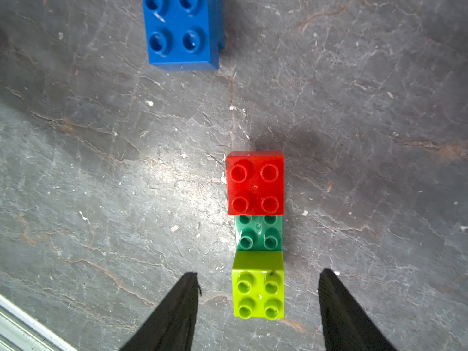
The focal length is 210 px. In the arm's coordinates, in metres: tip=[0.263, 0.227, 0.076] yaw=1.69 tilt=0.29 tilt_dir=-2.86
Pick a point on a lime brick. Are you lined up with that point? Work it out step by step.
Lime brick: pixel (258, 286)
Spot straight below the gripper: (260, 238)
Gap right in the picture: about 0.000 m
Gap up in the picture: about -0.020 m
Picture right, in the arm's axes = (cos(yaw), sin(yaw)) = (cos(1.69), sin(1.69)) = (-0.119, 0.993)
Picture up, in the arm's axes = (-sin(yaw), cos(yaw)) = (-0.993, -0.119)
Move = gap right * picture right + gap up * picture up = 0.000 * (-0.119, 0.993) + (-0.020) * (-0.993, -0.119) = (0.020, 0.002) m
Goal = tip + move = (0.263, 0.227) + (0.020, 0.002) = (0.283, 0.229) m
Distance to move = sqrt(0.020^2 + 0.002^2) = 0.02010 m
Lined up (within 0.02 m)? 0.02010 >= 0.02, so no
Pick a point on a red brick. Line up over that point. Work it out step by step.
Red brick: pixel (254, 181)
Spot straight below the gripper: (260, 238)
Gap right in the picture: about -0.002 m
Gap up in the picture: about 0.041 m
Picture right, in the arm's axes = (cos(yaw), sin(yaw)) = (cos(1.69), sin(1.69)) = (-0.119, 0.993)
Picture up, in the arm's axes = (-sin(yaw), cos(yaw)) = (-0.993, -0.119)
Move = gap right * picture right + gap up * picture up = -0.002 * (-0.119, 0.993) + 0.041 * (-0.993, -0.119) = (-0.040, -0.007) m
Goal = tip + move = (0.263, 0.227) + (-0.040, -0.007) = (0.223, 0.220) m
Distance to move = sqrt((-0.040)^2 + (-0.007)^2) = 0.041 m
Already lined up (within 0.02 m)? 0.041 >= 0.02, so no
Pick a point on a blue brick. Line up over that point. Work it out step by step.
Blue brick: pixel (183, 28)
Spot straight below the gripper: (260, 238)
Gap right in the picture: about -0.036 m
Gap up in the picture: about 0.110 m
Picture right, in the arm's axes = (cos(yaw), sin(yaw)) = (cos(1.69), sin(1.69)) = (-0.119, 0.993)
Picture up, in the arm's axes = (-sin(yaw), cos(yaw)) = (-0.993, -0.119)
Move = gap right * picture right + gap up * picture up = -0.036 * (-0.119, 0.993) + 0.110 * (-0.993, -0.119) = (-0.105, -0.049) m
Goal = tip + move = (0.263, 0.227) + (-0.105, -0.049) = (0.158, 0.178) m
Distance to move = sqrt((-0.105)^2 + (-0.049)^2) = 0.116 m
Already lined up (within 0.02 m)? 0.116 >= 0.02, so no
